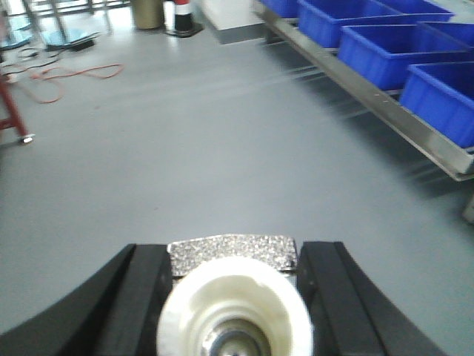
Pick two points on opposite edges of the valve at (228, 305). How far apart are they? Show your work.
Physical size ≈ 4.0 cm
Edge pixels: (164, 305), (305, 305)
Size in the image = 305 - 164 = 141 px
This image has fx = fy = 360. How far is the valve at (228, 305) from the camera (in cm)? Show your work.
Depth = focal length * physical size / size in the image = 360 * 4.0 / 141 = 10.2 cm
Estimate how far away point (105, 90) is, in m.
2.541
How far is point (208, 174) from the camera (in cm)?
182.3
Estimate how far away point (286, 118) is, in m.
2.160
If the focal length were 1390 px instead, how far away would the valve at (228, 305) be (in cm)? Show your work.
Depth = focal length * physical size / size in the image = 1390 * 4.0 / 141 = 39.4 cm
